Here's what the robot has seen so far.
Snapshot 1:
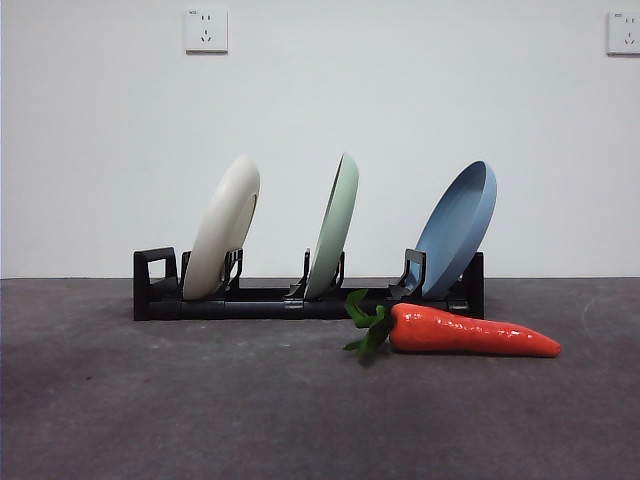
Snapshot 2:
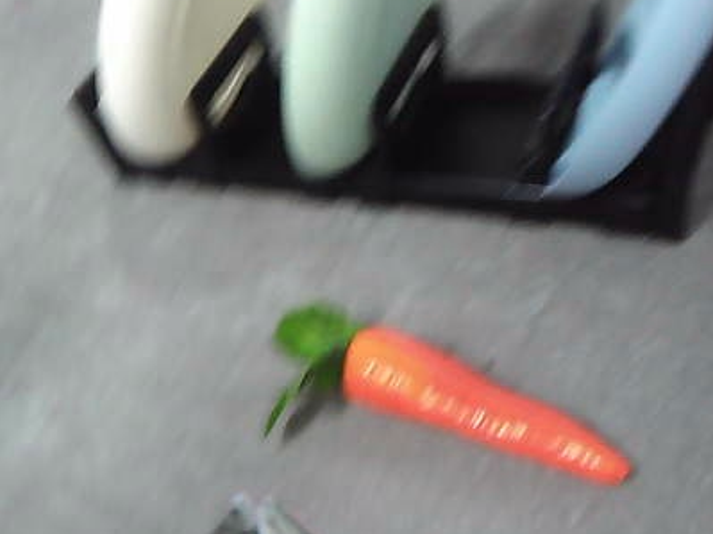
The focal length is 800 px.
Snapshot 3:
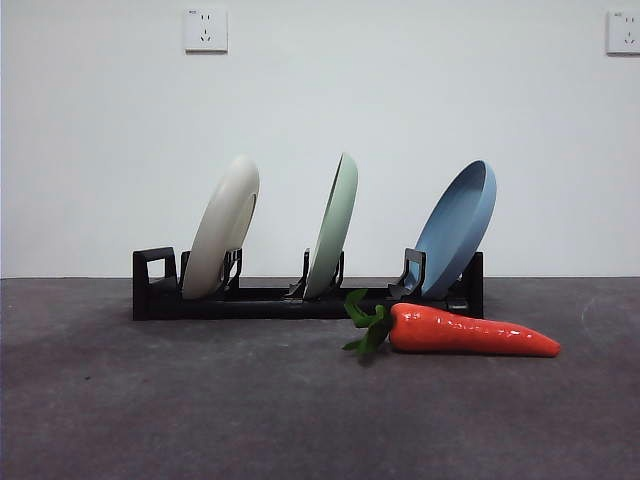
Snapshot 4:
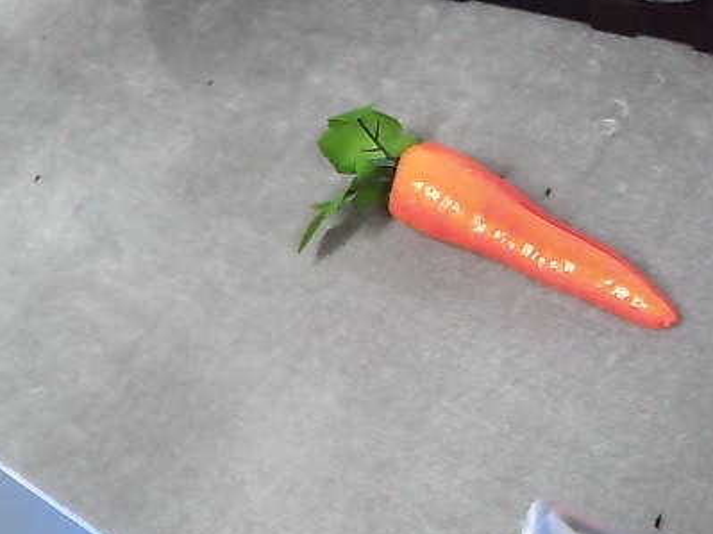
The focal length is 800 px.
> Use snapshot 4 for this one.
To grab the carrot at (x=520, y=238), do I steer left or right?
right
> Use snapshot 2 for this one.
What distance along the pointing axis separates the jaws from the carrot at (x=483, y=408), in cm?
approximately 23.4cm
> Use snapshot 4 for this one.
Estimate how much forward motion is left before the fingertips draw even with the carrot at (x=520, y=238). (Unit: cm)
approximately 24.3cm
